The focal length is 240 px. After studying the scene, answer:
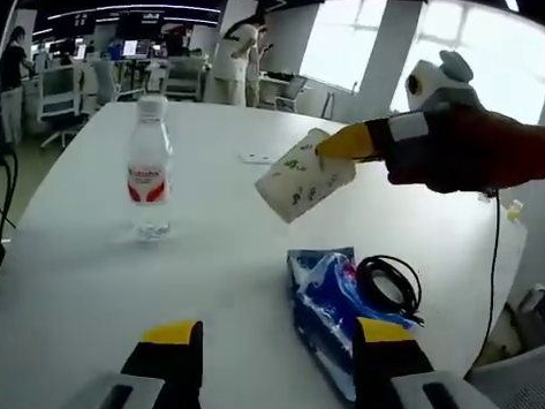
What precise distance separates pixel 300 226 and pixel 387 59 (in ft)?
10.498

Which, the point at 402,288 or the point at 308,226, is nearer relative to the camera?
the point at 402,288

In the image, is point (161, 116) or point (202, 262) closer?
point (161, 116)

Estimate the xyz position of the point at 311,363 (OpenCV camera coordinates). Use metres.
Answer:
(0.038, 0.156, 0.200)

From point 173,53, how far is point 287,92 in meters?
2.979

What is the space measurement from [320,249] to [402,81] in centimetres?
297.8

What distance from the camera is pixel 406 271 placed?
13.85 inches

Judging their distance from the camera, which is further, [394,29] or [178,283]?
[394,29]

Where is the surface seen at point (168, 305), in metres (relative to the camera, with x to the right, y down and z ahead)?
(-0.108, 0.103, 0.219)

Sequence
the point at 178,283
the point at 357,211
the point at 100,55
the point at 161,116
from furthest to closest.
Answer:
1. the point at 100,55
2. the point at 357,211
3. the point at 178,283
4. the point at 161,116

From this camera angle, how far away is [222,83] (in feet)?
7.887

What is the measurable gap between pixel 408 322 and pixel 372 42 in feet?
12.106

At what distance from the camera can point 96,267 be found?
0.733 ft

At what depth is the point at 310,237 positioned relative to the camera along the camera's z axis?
0.369 metres

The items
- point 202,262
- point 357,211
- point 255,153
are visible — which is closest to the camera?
point 202,262

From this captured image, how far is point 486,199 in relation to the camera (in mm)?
1077

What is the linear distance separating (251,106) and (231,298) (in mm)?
2886

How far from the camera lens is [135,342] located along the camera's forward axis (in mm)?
173

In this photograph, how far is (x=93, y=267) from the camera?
222 millimetres

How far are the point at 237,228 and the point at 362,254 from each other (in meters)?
0.200

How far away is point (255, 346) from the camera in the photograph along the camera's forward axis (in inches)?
8.12

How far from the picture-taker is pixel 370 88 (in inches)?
110.77

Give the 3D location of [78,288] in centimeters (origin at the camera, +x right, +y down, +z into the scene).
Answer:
(-21.5, 8.9, 19.3)
